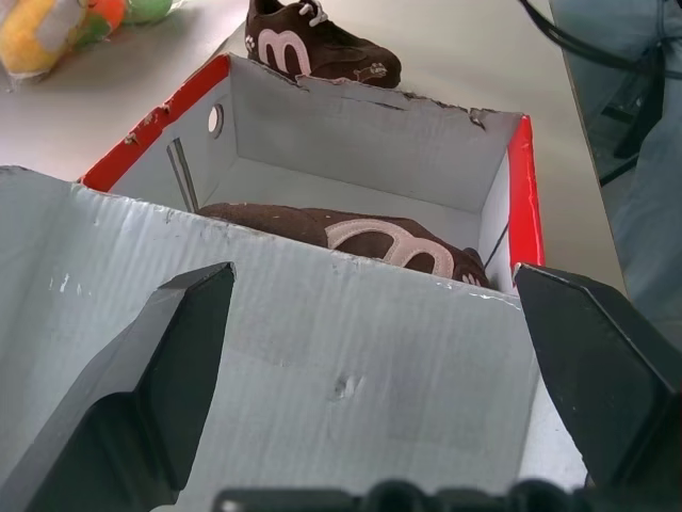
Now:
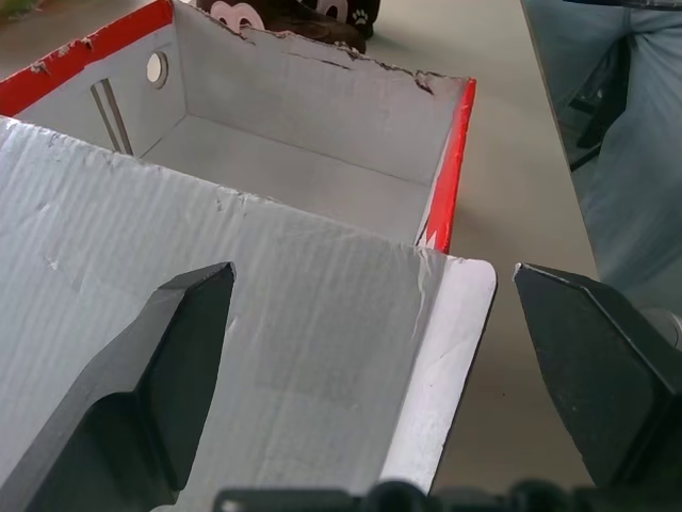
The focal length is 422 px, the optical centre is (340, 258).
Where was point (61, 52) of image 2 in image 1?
[146, 121]
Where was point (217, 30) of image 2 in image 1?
[275, 81]
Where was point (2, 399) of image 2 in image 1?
hidden
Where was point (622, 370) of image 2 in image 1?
on the gripper
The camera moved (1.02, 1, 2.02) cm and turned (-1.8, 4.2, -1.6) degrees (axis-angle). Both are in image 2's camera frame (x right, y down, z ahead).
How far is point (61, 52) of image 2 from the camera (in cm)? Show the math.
Same point in image 1: (146, 121)
Lens distortion: small
Without the rotation = (146, 121) rotated by (1.8, -4.2, 1.6) degrees = (109, 95)
Shift in x = 109 - 61 = 48 px
Pixels from centre = 109 - 340 = -231 px
Depth = (focal length * move right - pixels from centre * move ahead) / shift = (422 * 1.02 - (-231) * 2.02) / 48 = (430.44 - (-466.62)) / 48 = 897.06 / 48 = 18.7 cm
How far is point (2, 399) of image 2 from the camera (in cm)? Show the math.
Same point in image 1: hidden, so can't triangulate
Depth by eye: about 12.4 cm
